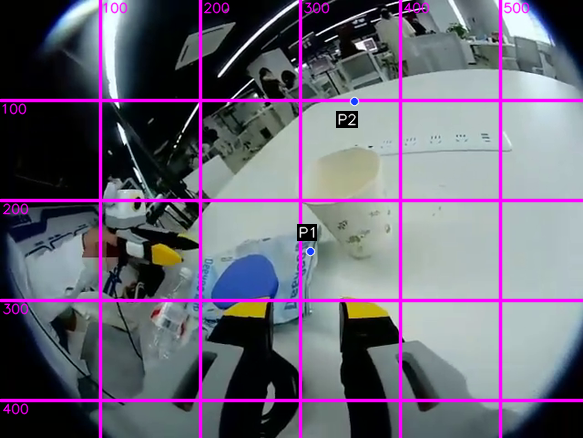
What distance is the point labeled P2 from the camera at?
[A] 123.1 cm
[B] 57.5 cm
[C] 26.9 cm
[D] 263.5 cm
B

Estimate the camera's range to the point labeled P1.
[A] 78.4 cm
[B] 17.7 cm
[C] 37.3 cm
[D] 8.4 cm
B

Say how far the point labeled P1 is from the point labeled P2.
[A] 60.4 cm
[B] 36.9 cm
A

